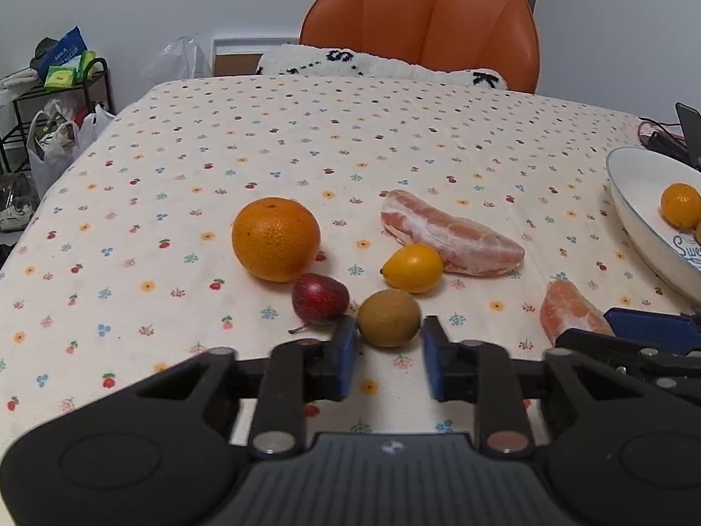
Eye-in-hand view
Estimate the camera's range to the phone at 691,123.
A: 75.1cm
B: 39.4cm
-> B
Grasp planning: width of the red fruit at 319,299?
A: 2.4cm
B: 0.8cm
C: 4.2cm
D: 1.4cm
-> A
